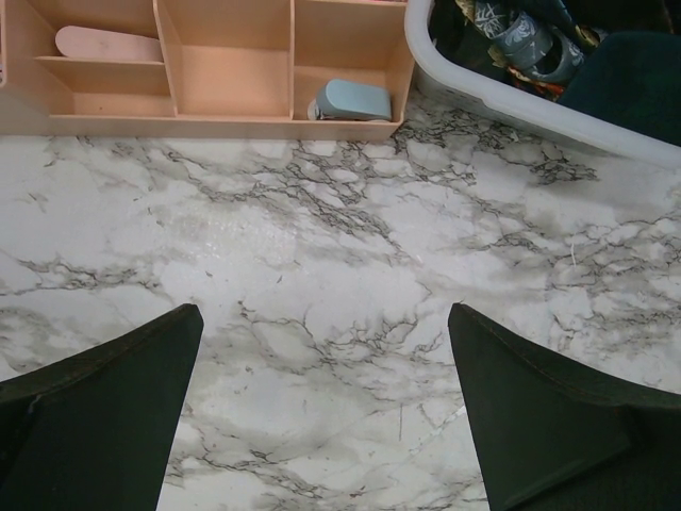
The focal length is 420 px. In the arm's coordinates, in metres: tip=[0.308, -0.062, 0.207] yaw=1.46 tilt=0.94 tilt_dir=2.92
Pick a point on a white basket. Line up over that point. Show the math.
White basket: pixel (443, 80)
Going straight down, the gripper lands at: (298, 297)
Offset right in the image ≈ 0.082 m
Offset up in the image ≈ 0.134 m
Image right, in the arm's axes = (cos(yaw), sin(yaw)) = (cos(1.46), sin(1.46)) = (0.111, 0.994)
Image up, in the arm's axes = (-sin(yaw), cos(yaw)) = (-0.994, 0.111)
Move = offset right × image right + offset up × image up = 0.082 × (0.111, 0.994) + 0.134 × (-0.994, 0.111) = (-0.124, 0.096) m
New position = tip + move = (0.308, -0.062) + (-0.124, 0.096) = (0.184, 0.034) m
Distance to move = √((-0.124)² + 0.096²) = 0.157 m
Lined up before the move (within 0.02 m)? 0.157 ≥ 0.02, so no
